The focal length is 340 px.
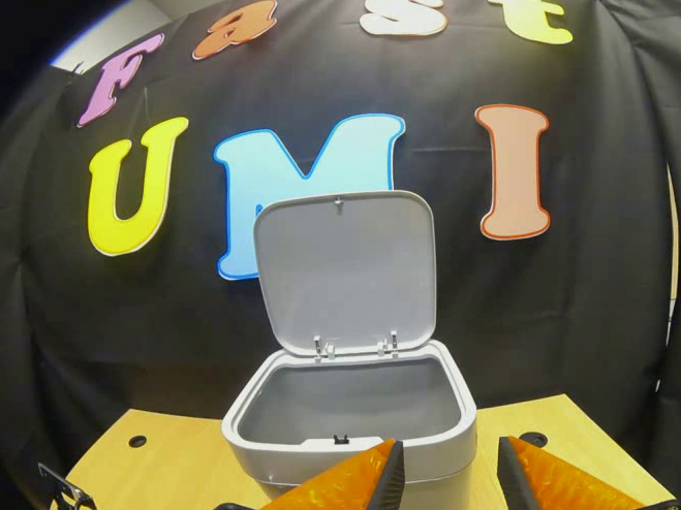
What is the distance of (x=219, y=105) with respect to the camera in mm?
580

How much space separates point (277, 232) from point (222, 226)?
0.282 metres

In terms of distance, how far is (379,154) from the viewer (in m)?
0.529

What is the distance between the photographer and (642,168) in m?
0.422

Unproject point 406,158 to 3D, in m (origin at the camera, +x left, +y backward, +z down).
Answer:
(-0.101, -0.531, -0.186)

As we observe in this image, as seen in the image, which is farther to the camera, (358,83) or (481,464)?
(358,83)

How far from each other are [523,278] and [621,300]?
218mm

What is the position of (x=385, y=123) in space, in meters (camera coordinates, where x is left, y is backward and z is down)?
(-0.061, -0.527, -0.257)

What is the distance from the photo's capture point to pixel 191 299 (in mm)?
610

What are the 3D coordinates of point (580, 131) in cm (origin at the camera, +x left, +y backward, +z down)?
(-43.7, -48.9, -30.7)

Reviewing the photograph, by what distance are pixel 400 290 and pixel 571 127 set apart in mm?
525

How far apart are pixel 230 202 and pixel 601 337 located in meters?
0.774

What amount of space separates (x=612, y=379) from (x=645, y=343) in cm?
12.0

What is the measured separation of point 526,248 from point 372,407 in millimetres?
415

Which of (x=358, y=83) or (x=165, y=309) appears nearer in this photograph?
(x=358, y=83)

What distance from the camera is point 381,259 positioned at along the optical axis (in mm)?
338

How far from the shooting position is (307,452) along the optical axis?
18.9 cm

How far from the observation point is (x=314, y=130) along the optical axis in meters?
0.550

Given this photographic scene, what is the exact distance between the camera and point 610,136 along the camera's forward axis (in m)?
0.459

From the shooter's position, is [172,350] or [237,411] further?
[172,350]

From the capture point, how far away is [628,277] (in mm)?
451
